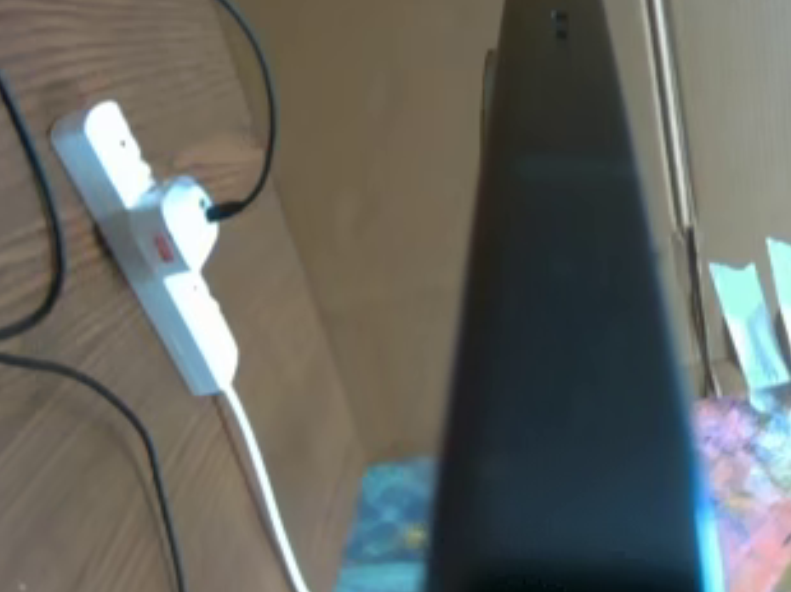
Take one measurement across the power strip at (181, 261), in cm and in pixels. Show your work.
Real size ≈ 20.0 cm
Edge pixels: (95, 108), (237, 359)
Size in pixels = √((237 - 95)² + (359 - 108)²) = 288 px
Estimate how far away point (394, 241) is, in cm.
95.7
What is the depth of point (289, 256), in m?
0.920
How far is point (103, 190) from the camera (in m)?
0.508
